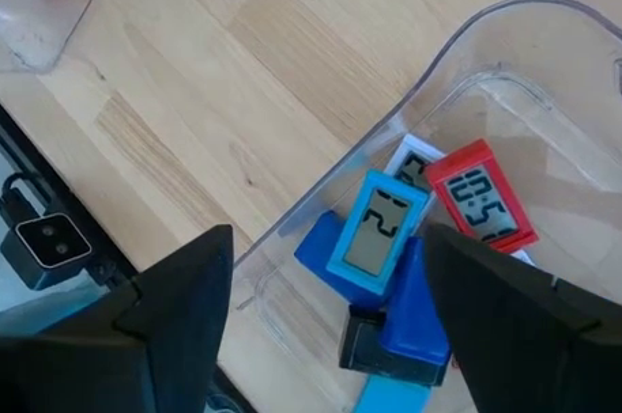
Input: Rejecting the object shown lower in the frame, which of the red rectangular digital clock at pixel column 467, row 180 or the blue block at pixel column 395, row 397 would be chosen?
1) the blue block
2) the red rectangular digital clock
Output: 2)
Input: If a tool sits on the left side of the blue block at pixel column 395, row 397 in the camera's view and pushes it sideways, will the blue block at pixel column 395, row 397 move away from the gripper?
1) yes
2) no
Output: 1)
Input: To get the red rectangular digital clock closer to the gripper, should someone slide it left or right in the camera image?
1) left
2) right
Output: 1)
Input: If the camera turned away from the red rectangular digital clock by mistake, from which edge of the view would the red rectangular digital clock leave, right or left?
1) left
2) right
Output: 2)
